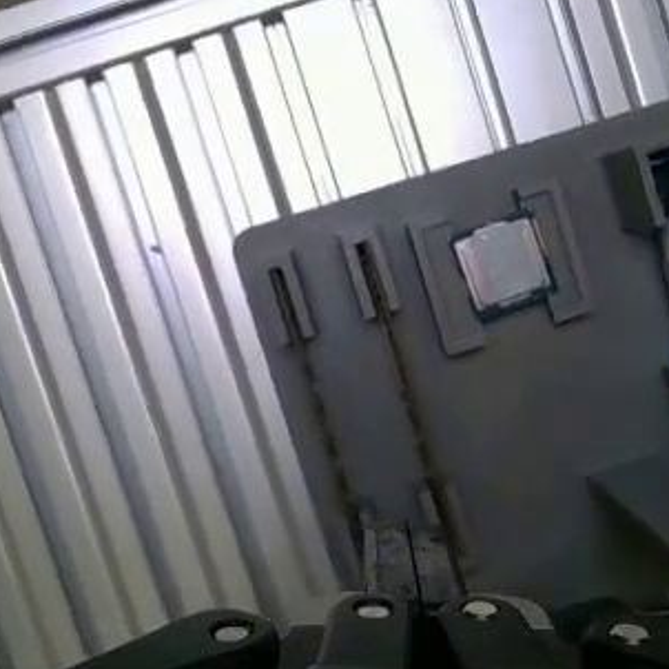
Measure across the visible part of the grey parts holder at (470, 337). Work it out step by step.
Real size ≈ 19.3 cm
Opposite edges: (464, 165), (584, 598)
Apparent size = √((584 - 464)² + (598 - 165)²) = 449 px
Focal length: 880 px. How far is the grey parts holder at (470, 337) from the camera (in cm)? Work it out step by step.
Depth = focal length × real size / apparent size = 880 × 19.3 / 449 = 37.8 cm
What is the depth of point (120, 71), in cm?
36.9
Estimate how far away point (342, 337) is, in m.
0.368
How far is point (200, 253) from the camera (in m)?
0.375
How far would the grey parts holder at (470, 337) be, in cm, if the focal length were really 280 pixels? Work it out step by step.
Depth = focal length × real size / apparent size = 280 × 19.3 / 449 = 12.0 cm
